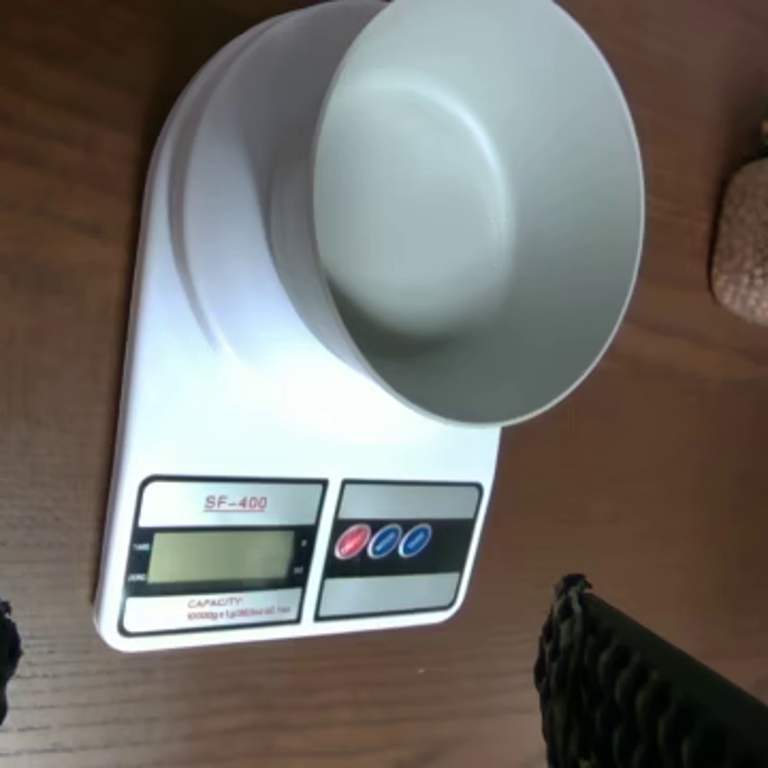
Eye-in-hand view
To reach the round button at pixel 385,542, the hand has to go right.
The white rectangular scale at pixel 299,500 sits 147 millimeters from the gripper's fingertips.
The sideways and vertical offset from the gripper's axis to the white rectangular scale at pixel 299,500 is 6 millimeters to the right and 70 millimeters down.
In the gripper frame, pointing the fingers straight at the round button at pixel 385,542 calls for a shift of 39 millimeters to the right and 98 millimeters down.
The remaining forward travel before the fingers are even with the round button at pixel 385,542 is 140 millimeters.
